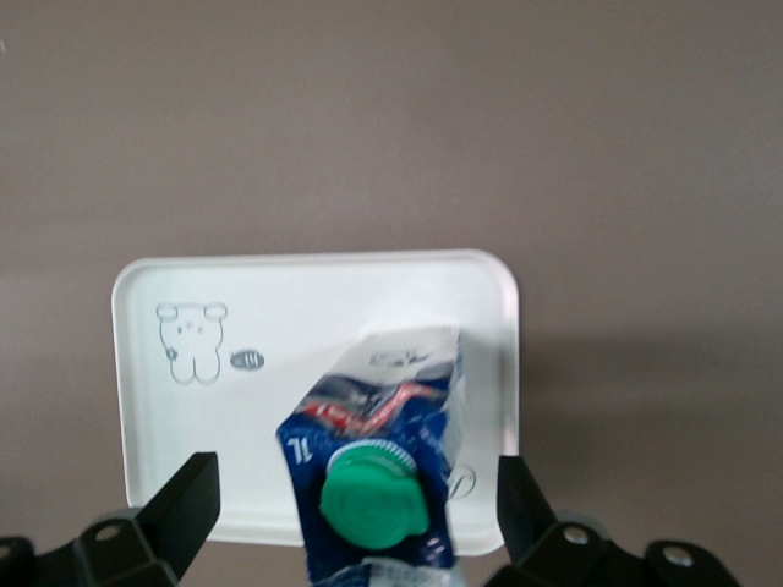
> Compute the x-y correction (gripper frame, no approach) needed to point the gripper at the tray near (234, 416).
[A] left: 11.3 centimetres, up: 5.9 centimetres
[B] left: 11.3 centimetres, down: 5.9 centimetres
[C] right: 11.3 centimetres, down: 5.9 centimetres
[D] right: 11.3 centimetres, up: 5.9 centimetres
[B]
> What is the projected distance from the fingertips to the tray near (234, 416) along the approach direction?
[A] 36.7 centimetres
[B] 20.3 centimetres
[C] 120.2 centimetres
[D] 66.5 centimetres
[B]
